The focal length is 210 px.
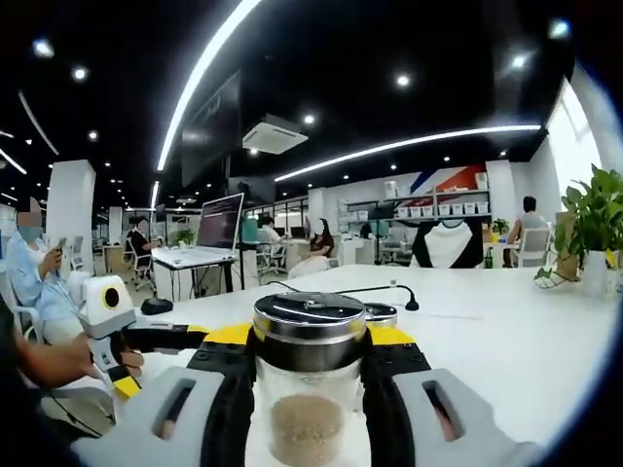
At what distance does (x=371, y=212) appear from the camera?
3.83m

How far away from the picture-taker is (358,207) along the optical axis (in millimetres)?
5594

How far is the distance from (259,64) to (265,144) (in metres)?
1.51

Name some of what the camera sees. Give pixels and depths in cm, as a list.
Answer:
- upright bottle (310, 404): 7.1 cm

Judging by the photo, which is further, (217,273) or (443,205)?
(443,205)

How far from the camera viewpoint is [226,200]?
2.613 ft

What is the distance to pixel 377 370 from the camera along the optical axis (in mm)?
61

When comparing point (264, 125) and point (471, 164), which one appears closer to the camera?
point (264, 125)

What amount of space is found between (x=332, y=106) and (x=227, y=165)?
260.0 cm

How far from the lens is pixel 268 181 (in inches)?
81.77

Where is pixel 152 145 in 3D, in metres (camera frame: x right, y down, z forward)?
(-3.064, -1.711, 2.850)

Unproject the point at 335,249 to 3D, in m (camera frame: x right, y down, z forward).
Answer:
(0.364, 0.233, 2.934)

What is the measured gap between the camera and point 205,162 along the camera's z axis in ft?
2.40

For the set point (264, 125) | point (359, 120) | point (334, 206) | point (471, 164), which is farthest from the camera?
point (334, 206)

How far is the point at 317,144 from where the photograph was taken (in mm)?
3989

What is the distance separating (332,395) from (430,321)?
38.4 centimetres

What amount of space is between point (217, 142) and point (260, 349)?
0.77 meters

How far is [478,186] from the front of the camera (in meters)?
3.30
